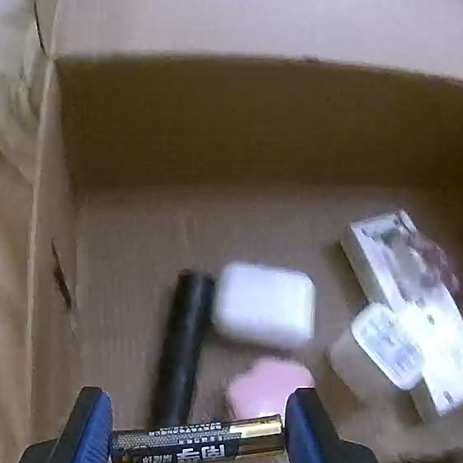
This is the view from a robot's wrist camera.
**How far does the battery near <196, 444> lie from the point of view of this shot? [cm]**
approximately 11.8 cm

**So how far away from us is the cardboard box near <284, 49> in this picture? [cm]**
approximately 23.3 cm

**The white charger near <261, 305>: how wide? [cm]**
approximately 5.4 cm

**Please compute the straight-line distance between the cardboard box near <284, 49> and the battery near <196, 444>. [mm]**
approximately 194 mm

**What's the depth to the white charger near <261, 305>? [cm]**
approximately 26.4 cm

